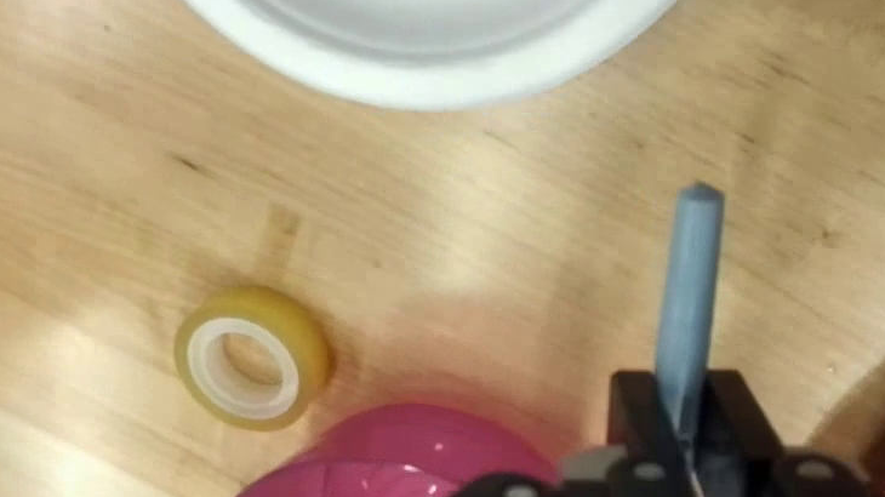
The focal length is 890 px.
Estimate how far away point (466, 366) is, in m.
0.267
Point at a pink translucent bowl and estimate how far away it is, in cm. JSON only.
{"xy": [437, 434], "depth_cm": 25.6}
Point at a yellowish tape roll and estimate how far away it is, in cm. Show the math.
Location: (296, 338)
Opposite edges: (197, 307), (308, 404)
Apparent size = sqrt((308 - 197)^2 + (404 - 307)^2) = 147 px
True size ≈ 4.4 cm
Distance from the camera = focal length * true size / apparent size = 890 * 4.4 / 147 = 26.6 cm
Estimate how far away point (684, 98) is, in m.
0.215
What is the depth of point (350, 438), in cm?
25.5
